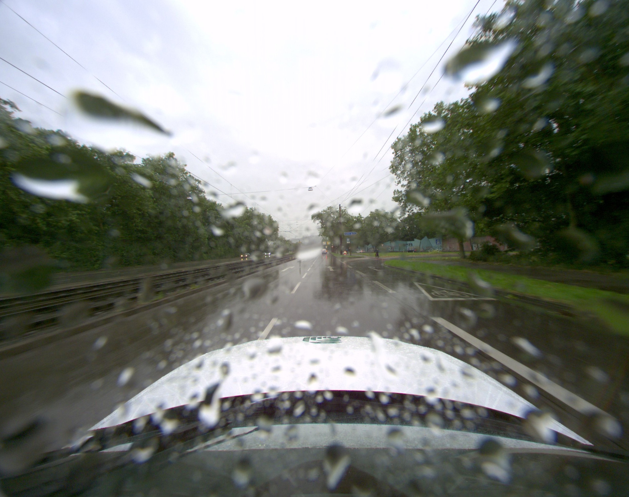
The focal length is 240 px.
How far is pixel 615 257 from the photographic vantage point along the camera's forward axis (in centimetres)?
1108

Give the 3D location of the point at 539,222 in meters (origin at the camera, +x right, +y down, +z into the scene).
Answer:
(16.24, -1.75, 17.35)

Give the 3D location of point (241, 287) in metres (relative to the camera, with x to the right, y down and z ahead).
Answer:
(-3.15, 1.61, 9.59)

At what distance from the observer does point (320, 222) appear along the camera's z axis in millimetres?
64010

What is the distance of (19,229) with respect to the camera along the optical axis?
20.3m

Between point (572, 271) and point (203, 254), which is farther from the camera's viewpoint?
point (203, 254)

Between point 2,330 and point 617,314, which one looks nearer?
point 2,330

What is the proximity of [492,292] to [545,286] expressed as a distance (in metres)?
1.78

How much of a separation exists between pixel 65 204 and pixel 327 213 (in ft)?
145

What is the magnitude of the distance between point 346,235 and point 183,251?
1190 inches

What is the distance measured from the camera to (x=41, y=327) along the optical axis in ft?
15.8

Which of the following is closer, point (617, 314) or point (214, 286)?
point (617, 314)

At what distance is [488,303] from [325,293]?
4769mm

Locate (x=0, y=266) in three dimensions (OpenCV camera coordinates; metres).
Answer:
(-25.60, 1.55, 18.93)

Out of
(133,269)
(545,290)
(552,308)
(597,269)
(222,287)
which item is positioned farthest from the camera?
(133,269)

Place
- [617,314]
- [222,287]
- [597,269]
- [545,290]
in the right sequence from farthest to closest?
[597,269] → [222,287] → [545,290] → [617,314]

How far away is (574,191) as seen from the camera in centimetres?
1193

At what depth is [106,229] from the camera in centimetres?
2805

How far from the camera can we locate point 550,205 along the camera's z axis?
48.9 feet

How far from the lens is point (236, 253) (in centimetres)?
7205

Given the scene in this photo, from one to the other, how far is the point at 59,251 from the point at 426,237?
81502 millimetres

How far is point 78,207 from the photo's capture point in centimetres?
2454

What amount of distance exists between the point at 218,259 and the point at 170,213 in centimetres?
2411
